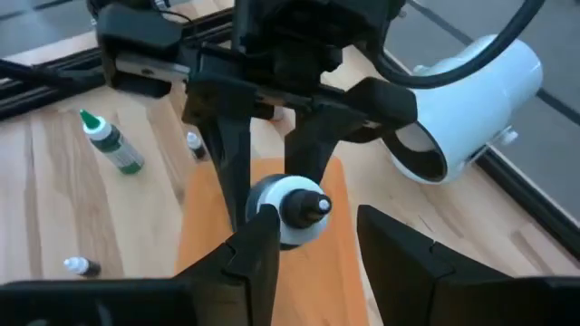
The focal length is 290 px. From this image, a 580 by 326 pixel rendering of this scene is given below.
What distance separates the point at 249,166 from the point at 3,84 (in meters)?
0.64

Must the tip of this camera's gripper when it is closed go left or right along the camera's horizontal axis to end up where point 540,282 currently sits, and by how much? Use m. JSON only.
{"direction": "right", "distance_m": 0.021}

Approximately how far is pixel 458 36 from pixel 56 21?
2740 mm

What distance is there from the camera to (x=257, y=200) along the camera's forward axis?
127mm

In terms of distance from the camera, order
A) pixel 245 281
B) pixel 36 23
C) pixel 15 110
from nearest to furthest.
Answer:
1. pixel 245 281
2. pixel 15 110
3. pixel 36 23

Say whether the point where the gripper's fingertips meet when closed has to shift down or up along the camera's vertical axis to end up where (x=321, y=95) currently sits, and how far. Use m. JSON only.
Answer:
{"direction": "up", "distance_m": 0.064}

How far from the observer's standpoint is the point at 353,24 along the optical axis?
0.14 meters

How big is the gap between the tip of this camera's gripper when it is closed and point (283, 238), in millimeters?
19

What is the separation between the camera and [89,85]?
530mm

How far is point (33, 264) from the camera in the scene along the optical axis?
0.37 metres

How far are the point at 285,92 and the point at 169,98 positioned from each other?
1.336 feet

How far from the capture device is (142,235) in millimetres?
388

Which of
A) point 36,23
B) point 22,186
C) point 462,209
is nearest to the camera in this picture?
point 462,209

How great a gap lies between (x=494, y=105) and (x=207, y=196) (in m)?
0.35

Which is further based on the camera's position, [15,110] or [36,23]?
[36,23]

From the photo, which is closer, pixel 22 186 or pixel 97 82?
pixel 22 186

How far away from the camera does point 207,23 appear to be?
0.61m

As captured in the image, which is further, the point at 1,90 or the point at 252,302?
the point at 1,90

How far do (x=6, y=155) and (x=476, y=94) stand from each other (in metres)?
0.67

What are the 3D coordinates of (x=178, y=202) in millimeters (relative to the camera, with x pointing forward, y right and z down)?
(412, -158, 50)

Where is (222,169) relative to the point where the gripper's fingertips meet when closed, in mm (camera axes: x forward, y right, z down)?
(49, -48, -17)

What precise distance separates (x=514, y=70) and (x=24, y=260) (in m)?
0.62

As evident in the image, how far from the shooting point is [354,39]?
6.19 inches

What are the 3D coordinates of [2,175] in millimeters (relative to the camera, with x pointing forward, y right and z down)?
(445, -442, 13)

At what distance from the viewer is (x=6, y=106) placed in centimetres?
50.0

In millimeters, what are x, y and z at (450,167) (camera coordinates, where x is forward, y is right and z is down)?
(305, 166, 1)

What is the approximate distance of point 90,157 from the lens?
458mm
